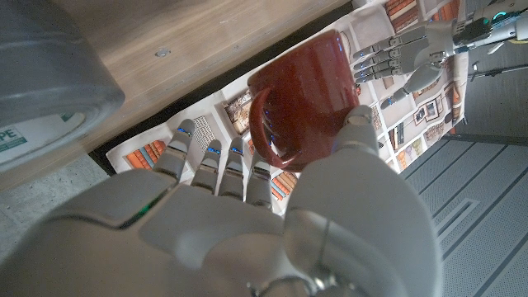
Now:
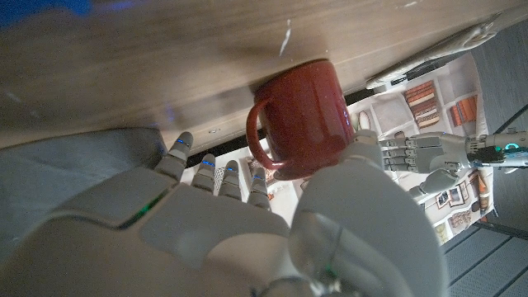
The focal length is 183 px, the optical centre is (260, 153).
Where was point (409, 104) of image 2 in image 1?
[390, 17]
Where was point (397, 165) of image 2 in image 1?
[381, 71]
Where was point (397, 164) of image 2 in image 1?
[381, 70]
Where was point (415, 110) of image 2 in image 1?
[396, 24]
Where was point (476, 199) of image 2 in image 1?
[449, 110]
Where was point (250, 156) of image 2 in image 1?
[226, 100]
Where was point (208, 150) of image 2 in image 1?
[178, 102]
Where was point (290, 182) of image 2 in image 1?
hidden
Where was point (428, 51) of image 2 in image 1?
out of view
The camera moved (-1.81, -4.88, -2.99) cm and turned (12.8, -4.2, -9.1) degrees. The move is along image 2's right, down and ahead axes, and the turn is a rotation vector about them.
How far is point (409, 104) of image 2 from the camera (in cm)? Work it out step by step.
Match in image 1: (390, 17)
Lens distortion: small, but non-square pixels can throw off triangulation
Depth ≈ 92.4 cm
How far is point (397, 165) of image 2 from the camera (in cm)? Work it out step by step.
Match in image 1: (381, 71)
Lens distortion: small, but non-square pixels can throw off triangulation
Depth ≈ 38.5 cm
